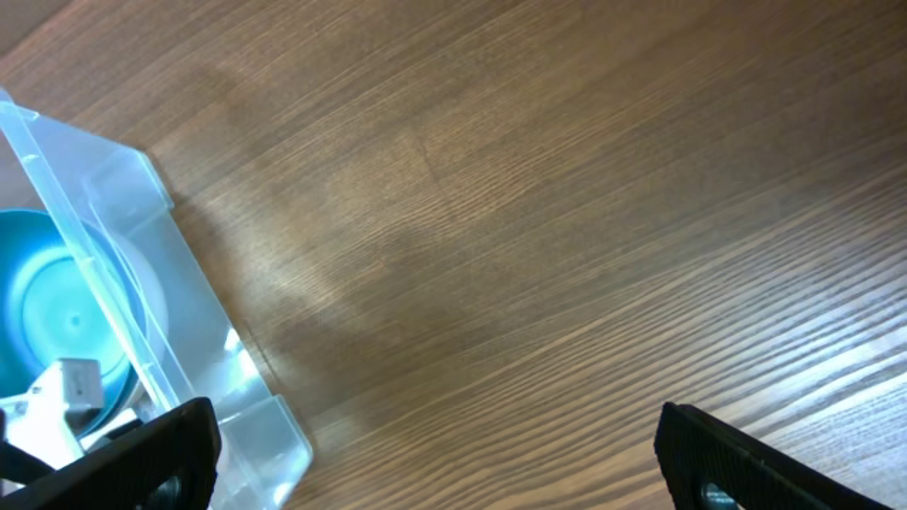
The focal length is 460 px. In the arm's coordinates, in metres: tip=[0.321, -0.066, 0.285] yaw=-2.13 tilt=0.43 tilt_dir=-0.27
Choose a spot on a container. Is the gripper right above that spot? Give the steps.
Container: pixel (77, 176)
Where the gripper would land: (495, 288)
Gap right in the image ≈ -0.299 m
Gap up in the image ≈ 0.083 m
Image right, in the arm's axes = (cos(yaw), sin(yaw)) = (cos(-2.13), sin(-2.13)) = (-0.531, -0.848)
Image up, in the arm's axes = (-sin(yaw), cos(yaw)) = (0.848, -0.531)
Move = gap right × image right + gap up × image up = -0.299 × (-0.531, -0.848) + 0.083 × (0.848, -0.531) = (0.229, 0.209) m
Target = tip + move = (0.321, -0.066) + (0.229, 0.209) = (0.550, 0.143) m
Length of the move = √(0.229² + 0.209²) = 0.310 m
Lined up (within 0.02 m)? 0.310 ≥ 0.02, so no
